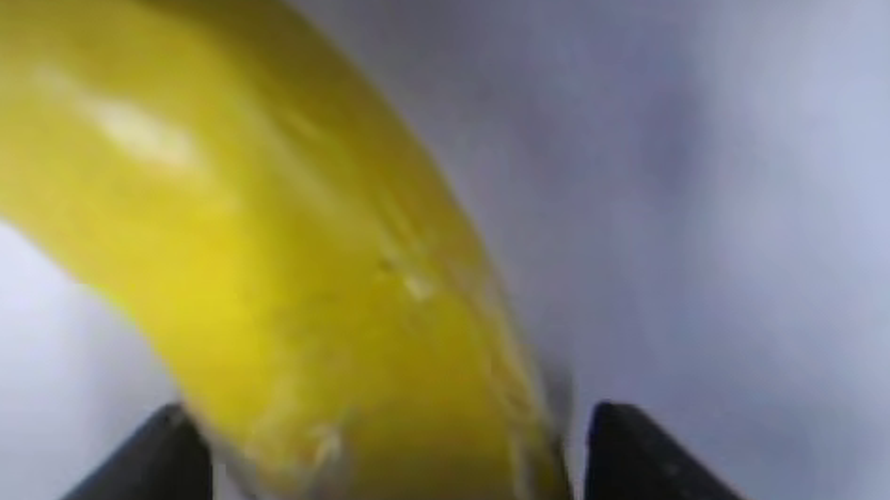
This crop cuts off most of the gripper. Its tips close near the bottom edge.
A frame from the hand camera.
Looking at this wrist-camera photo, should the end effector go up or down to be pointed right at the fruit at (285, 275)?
Up, in the image.

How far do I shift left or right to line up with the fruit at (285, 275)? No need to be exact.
Around 0.01 m to the left.

